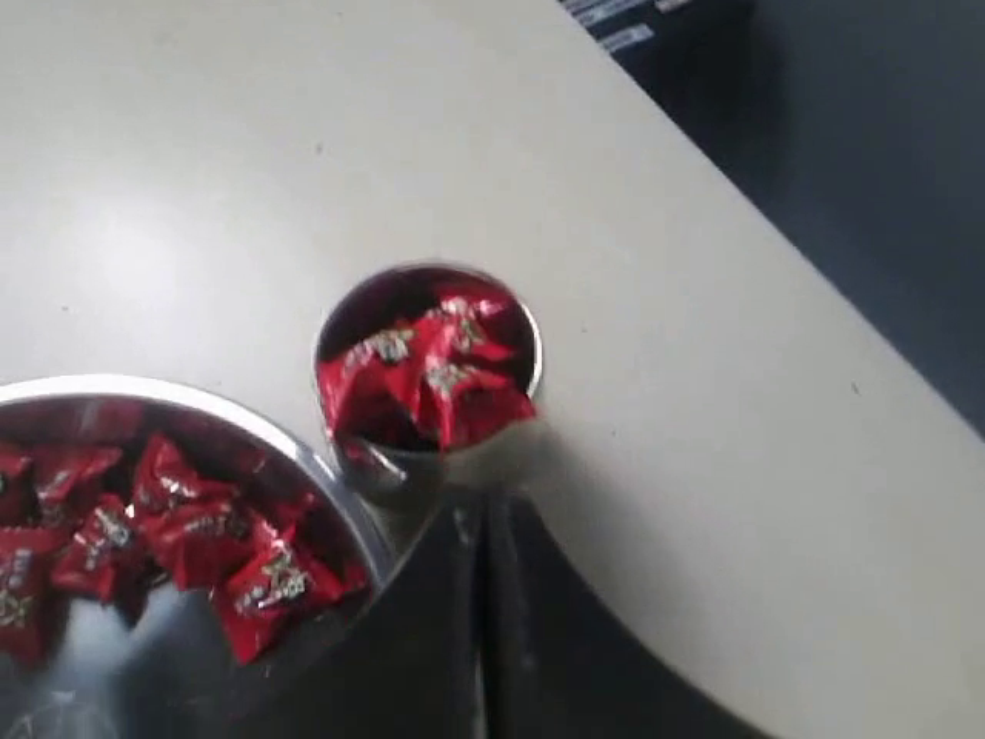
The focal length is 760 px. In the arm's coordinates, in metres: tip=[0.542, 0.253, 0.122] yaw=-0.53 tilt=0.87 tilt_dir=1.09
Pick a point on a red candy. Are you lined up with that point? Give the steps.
Red candy: pixel (100, 565)
Spot straight below the gripper: (504, 655)
Offset right in the image: about -0.129 m
Offset up in the image: about 0.025 m
Image right, in the arm's axes = (cos(yaw), sin(yaw)) = (cos(-0.53), sin(-0.53)) = (0.863, -0.506)
Image up, in the arm's axes = (-sin(yaw), cos(yaw)) = (0.506, 0.863)
Move = offset right * image right + offset up * image up = -0.129 * (0.863, -0.506) + 0.025 * (0.506, 0.863) = (-0.099, 0.087) m
New position = tip + move = (0.542, 0.253) + (-0.099, 0.087) = (0.443, 0.340) m
Distance to move = sqrt((-0.099)^2 + 0.087^2) = 0.132 m
Lined up (within 0.02 m)? 0.132 >= 0.02, so no
